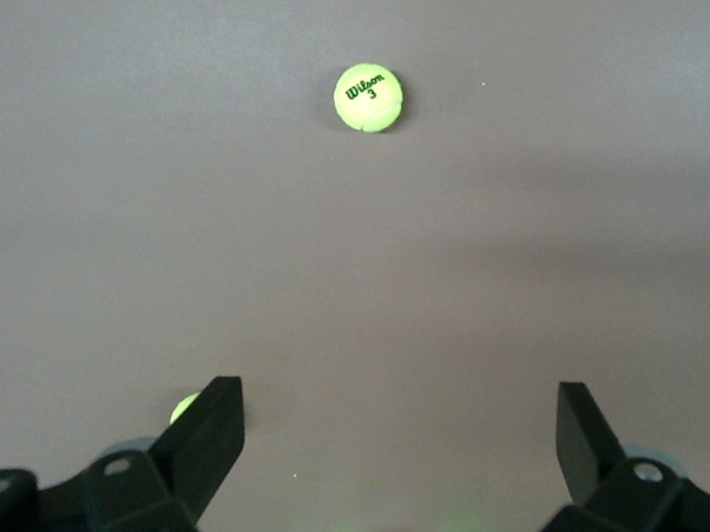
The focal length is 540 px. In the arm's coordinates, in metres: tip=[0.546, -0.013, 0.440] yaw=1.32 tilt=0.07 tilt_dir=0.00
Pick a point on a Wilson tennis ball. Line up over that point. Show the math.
Wilson tennis ball: at (367, 98)
Spot straight below the gripper: (418, 203)
Offset right in the image ~ -0.046 m
Offset up in the image ~ 0.114 m
Image right, in the arm's axes = (cos(yaw), sin(yaw)) = (cos(1.32), sin(1.32)) = (0.248, 0.969)
Image up, in the arm's axes = (-sin(yaw), cos(yaw)) = (-0.969, 0.248)
Move = offset right * image right + offset up * image up = -0.046 * (0.248, 0.969) + 0.114 * (-0.969, 0.248) = (-0.122, -0.016) m
Goal = tip + move = (0.546, -0.013) + (-0.122, -0.016) = (0.424, -0.029) m
Length of the move = sqrt((-0.122)**2 + (-0.016)**2) = 0.123 m
Already lined up (within 0.02 m)? 0.123 >= 0.02, so no
